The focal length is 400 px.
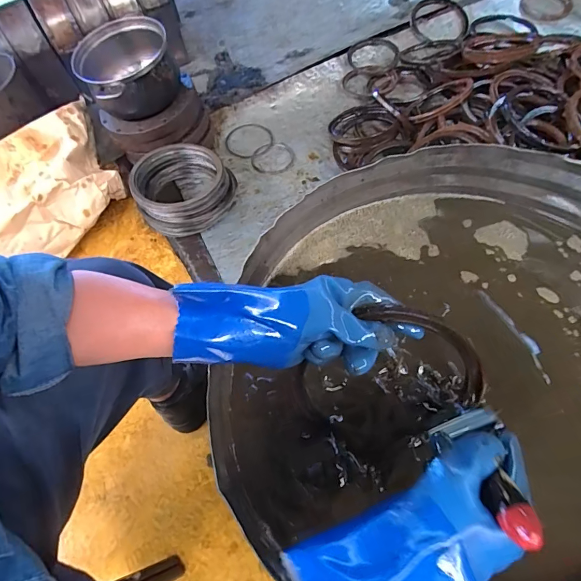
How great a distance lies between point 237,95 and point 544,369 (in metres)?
1.02

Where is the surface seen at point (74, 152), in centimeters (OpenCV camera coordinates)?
(-52.2, -33.4, 96.2)

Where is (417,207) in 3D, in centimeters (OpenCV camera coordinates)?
(18.9, -12.4, 59.1)

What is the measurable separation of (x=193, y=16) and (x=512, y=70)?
112.4 cm

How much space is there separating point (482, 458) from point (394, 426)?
0.14 metres

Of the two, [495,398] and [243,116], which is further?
[243,116]

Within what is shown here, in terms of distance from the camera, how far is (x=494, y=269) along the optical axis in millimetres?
532

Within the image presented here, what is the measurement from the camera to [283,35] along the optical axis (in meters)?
1.33

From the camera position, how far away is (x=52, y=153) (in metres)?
0.92

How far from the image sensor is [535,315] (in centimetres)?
50.0

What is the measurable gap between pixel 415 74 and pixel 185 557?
1.29 m

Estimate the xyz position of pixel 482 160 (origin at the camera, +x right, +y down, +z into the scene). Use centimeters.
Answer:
(25.8, -17.4, 53.5)

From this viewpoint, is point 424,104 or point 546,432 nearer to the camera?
point 546,432

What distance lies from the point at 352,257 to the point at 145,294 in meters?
0.30

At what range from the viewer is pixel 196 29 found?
1.41 metres

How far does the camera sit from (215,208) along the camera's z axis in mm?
885

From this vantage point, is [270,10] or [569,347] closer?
[569,347]

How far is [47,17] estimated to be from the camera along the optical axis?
3.713ft

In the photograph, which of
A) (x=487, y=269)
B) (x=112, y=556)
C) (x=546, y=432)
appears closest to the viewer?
(x=546, y=432)

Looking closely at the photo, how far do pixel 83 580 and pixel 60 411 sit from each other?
249 millimetres

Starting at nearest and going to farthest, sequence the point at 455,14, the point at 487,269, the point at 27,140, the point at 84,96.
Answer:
the point at 487,269 → the point at 27,140 → the point at 84,96 → the point at 455,14

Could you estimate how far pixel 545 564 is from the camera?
381mm

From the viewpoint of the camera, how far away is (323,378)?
1.583 ft
